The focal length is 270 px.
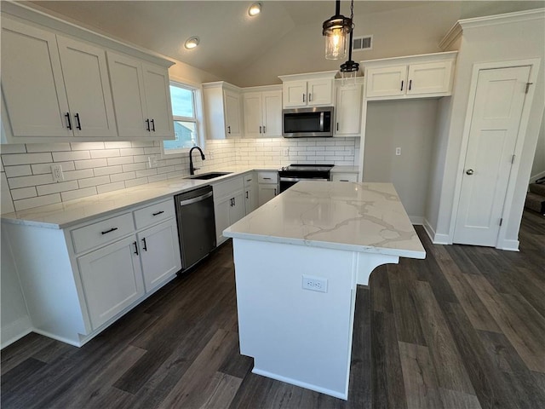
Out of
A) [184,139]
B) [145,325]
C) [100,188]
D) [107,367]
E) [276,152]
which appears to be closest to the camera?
[107,367]

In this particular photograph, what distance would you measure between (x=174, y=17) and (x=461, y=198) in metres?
3.95

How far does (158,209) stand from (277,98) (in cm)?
289

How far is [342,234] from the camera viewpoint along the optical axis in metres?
1.33

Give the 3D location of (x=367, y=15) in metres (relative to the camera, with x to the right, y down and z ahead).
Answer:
(1.37, -2.72, 3.87)

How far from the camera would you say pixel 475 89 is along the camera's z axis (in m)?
3.06

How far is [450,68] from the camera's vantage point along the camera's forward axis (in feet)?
10.7

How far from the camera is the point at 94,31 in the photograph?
2205 mm

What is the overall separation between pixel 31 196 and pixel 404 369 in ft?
9.49

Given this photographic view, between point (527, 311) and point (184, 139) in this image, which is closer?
point (527, 311)

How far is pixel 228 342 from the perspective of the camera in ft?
6.34

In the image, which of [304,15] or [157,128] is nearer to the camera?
[157,128]

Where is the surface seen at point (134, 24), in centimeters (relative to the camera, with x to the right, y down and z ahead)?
(-135, -176, 261)

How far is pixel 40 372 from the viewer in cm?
172

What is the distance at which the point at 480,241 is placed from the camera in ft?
11.3

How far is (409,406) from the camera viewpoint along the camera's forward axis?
1450mm

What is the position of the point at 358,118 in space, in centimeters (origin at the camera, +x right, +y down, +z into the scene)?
(128, -129, 400)

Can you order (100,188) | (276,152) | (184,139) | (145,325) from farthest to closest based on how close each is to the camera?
1. (276,152)
2. (184,139)
3. (100,188)
4. (145,325)

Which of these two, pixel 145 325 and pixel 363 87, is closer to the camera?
pixel 145 325

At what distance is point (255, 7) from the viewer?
3324 mm

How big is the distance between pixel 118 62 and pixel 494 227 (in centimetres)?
452

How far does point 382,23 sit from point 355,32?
38cm

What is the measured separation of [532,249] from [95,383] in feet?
15.5
